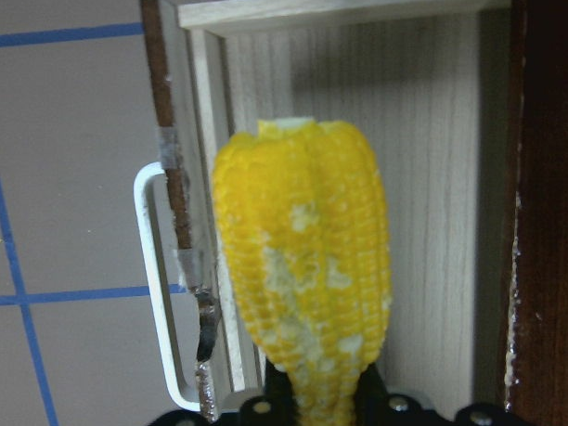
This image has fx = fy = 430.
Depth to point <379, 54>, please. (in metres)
~0.253 m
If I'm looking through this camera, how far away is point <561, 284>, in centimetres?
~19.2 cm
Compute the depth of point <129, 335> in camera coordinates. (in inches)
~17.2 in
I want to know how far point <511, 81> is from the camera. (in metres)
~0.178 m
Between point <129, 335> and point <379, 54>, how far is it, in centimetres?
~35.5 cm
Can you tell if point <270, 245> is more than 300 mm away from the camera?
no
